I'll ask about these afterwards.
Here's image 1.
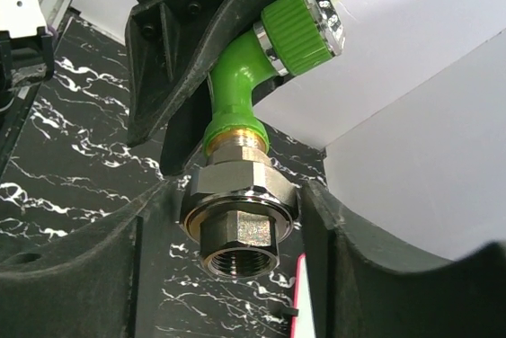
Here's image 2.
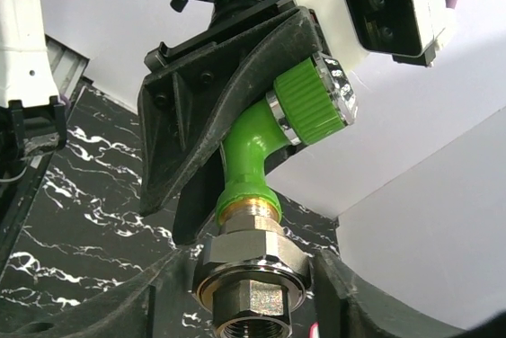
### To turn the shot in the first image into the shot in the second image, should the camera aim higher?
yes

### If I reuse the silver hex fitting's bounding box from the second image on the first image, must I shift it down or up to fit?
up

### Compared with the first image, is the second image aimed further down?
no

